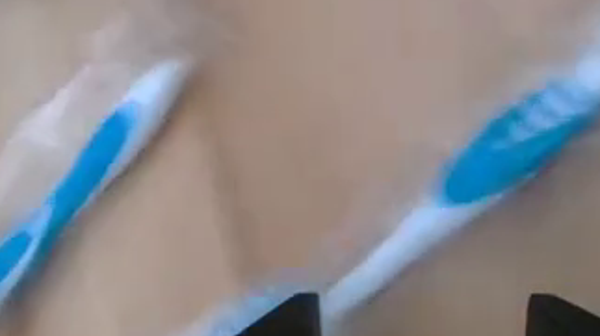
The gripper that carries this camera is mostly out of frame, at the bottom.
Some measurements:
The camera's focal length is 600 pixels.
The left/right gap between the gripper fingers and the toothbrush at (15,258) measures 0.11 m left.
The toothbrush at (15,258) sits 0.16 m from the camera.
